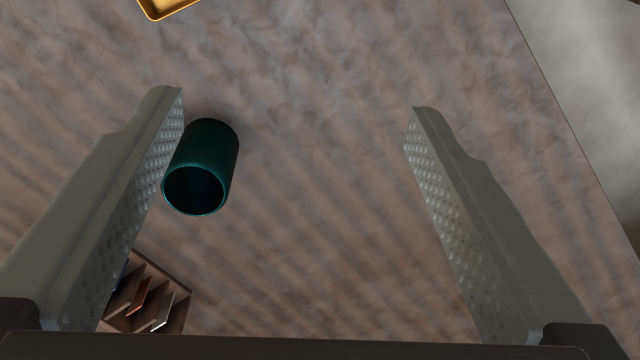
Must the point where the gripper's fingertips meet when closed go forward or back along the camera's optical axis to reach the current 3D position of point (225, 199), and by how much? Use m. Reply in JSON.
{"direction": "forward", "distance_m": 0.449}

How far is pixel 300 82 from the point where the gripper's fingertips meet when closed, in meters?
0.511

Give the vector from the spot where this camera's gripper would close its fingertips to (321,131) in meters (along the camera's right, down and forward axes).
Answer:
(0.011, -0.053, 0.542)

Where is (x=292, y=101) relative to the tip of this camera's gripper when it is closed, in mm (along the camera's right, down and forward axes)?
(-33, -94, 513)

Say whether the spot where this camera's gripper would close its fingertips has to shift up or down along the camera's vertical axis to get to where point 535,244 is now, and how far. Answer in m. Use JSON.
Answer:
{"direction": "down", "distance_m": 0.037}

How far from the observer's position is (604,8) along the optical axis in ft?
4.569

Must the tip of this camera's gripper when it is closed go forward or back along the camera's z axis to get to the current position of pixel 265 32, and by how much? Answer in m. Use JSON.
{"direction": "forward", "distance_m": 0.455}

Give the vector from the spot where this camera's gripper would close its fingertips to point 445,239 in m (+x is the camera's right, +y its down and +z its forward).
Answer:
(0.042, 0.039, -0.043)

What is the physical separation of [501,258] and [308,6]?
0.566 m

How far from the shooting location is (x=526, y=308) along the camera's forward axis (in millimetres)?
87

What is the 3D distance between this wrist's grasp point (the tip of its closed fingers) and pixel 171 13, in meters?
0.479

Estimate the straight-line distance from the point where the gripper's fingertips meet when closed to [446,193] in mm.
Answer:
65

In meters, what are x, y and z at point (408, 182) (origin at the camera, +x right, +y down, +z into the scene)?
(0.149, 0.004, 0.767)

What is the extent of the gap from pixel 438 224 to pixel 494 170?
678 mm

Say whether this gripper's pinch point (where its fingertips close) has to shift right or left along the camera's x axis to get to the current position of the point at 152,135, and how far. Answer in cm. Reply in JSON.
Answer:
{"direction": "left", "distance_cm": 3.9}

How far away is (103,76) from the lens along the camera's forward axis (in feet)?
2.129

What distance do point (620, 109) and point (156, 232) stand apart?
1577 millimetres

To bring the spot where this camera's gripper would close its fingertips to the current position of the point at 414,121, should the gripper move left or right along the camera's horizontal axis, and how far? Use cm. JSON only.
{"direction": "right", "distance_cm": 4.1}

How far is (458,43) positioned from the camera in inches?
25.14

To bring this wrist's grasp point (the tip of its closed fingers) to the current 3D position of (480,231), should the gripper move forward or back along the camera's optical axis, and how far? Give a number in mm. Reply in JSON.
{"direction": "back", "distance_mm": 60}
